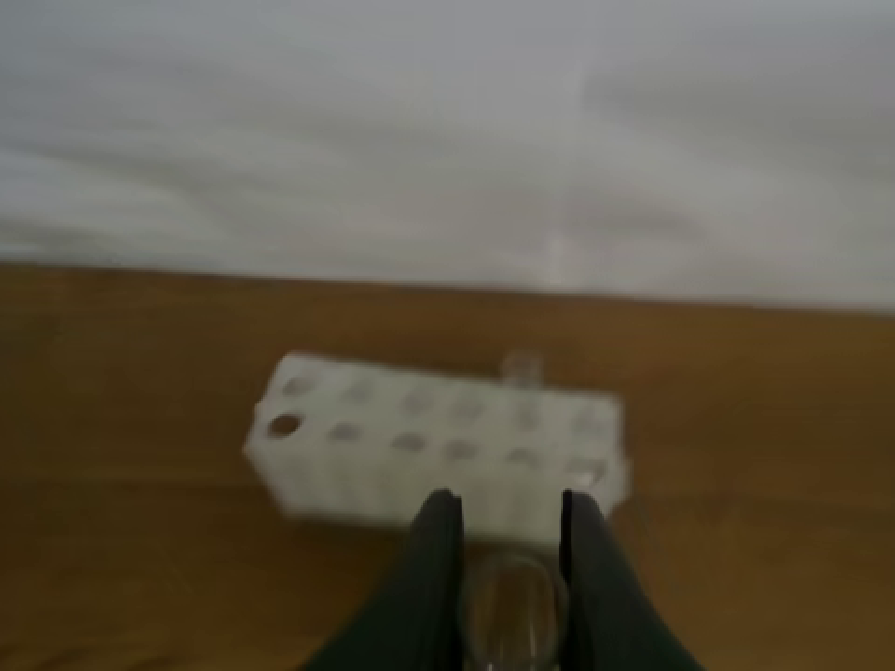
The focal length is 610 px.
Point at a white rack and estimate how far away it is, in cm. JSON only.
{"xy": [385, 453], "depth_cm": 30.7}
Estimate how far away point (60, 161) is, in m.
0.396
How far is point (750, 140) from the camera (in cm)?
37.7
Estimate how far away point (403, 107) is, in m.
0.361
